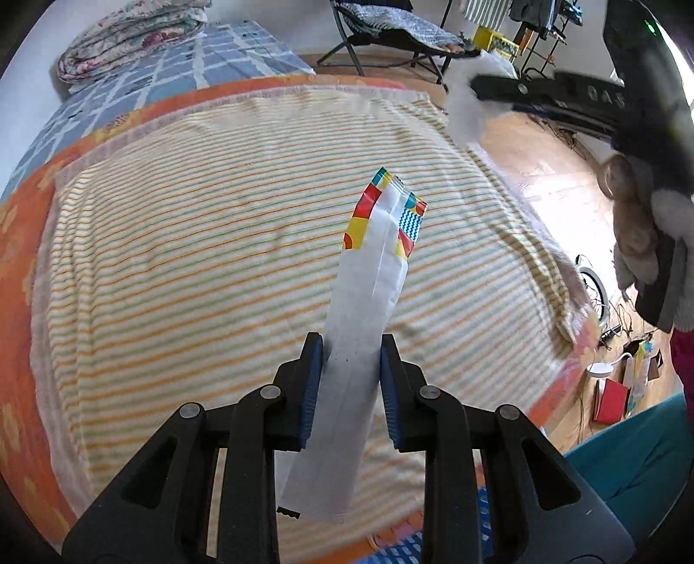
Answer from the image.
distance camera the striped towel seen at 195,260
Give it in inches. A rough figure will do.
Approx. 7 in
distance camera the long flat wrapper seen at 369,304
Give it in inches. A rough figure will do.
Approx. 5 in
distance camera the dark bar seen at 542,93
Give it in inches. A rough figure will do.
Approx. 4 in
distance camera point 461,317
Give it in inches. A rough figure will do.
Approx. 8 in
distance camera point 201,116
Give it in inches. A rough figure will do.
Approx. 11 in
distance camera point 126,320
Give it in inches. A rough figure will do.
Approx. 6 in
